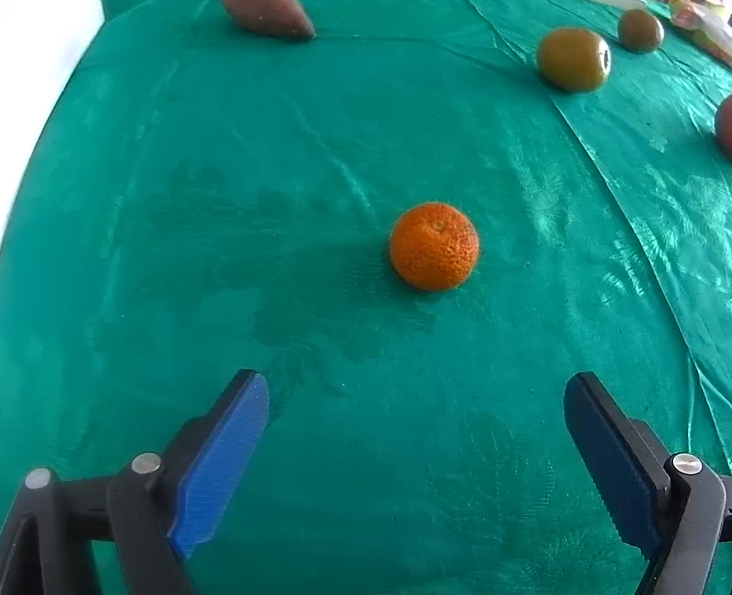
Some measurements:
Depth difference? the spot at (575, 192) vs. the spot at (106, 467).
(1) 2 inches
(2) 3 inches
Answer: 2
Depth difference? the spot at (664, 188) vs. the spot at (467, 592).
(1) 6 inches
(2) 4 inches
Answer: 2
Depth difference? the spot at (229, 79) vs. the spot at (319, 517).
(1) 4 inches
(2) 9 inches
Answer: 1
